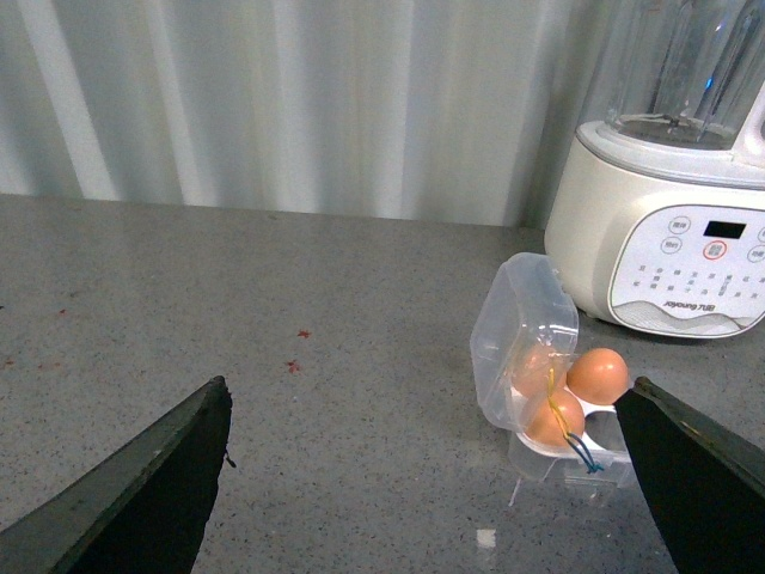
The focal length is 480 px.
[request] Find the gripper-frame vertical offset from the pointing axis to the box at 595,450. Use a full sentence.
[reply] In the gripper's frame, the vertical correction needed to align with the box at 595,450 is 173 millimetres down.
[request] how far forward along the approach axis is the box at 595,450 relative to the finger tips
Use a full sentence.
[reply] The forward offset of the box at 595,450 from the gripper's fingertips along the gripper's axis is 139 millimetres.
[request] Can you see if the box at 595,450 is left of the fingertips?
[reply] No.
